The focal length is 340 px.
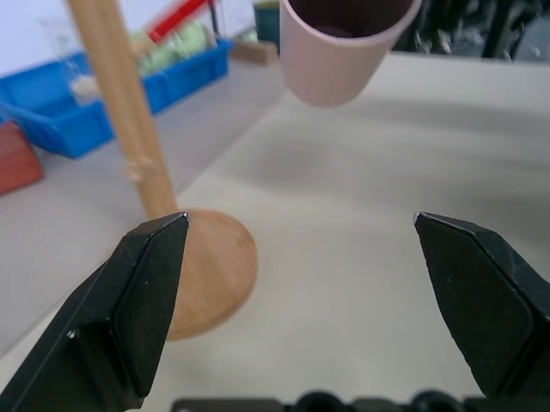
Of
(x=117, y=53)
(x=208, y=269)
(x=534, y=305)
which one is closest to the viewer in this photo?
(x=534, y=305)

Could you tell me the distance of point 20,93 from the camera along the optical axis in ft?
1.650

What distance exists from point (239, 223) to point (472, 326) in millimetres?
260

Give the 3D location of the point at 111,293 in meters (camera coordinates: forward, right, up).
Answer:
(0.063, -0.030, -0.016)

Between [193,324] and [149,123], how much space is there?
144mm

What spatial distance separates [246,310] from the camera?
0.257m

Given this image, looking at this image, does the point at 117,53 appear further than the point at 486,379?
Yes

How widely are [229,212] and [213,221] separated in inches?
0.93

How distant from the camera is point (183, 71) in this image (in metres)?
0.554

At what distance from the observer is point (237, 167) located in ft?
1.338

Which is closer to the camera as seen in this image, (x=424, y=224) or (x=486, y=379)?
(x=486, y=379)

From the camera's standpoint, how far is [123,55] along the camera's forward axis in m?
0.170

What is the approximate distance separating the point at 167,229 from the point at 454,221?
7.3 cm

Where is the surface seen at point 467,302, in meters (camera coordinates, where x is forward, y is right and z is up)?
(0.077, 0.045, -0.022)

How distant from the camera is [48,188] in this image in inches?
15.70

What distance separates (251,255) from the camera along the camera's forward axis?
29.4 cm

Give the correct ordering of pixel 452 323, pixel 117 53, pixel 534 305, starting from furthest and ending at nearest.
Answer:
pixel 117 53
pixel 452 323
pixel 534 305

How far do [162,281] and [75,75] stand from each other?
587 millimetres

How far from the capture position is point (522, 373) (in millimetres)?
63

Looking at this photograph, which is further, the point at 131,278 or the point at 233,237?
the point at 233,237

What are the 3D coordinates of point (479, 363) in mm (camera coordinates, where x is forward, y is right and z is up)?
(73, 45, -35)

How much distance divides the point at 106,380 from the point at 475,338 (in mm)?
77

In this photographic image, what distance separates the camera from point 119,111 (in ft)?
0.608
